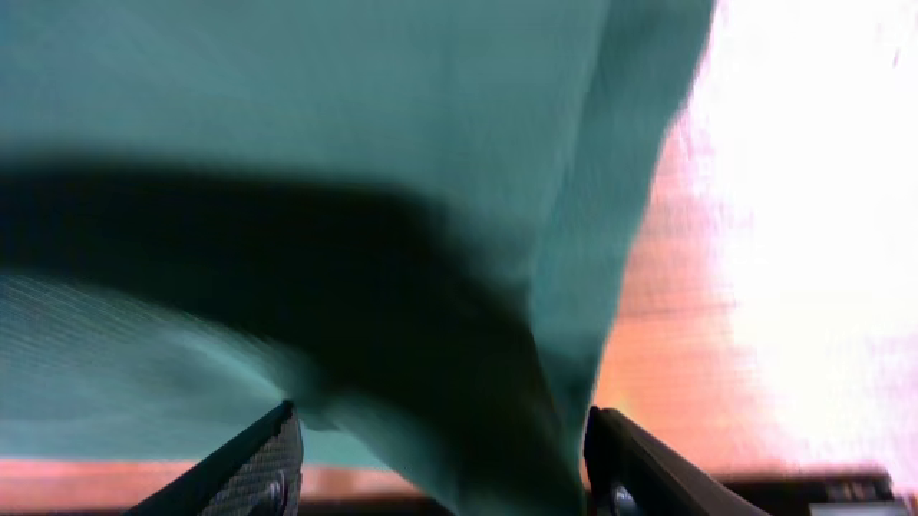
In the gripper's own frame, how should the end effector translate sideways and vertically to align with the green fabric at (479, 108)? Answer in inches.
right by 0.2; up by 2.3
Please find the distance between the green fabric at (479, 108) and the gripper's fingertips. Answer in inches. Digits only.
2.5
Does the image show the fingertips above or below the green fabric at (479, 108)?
below
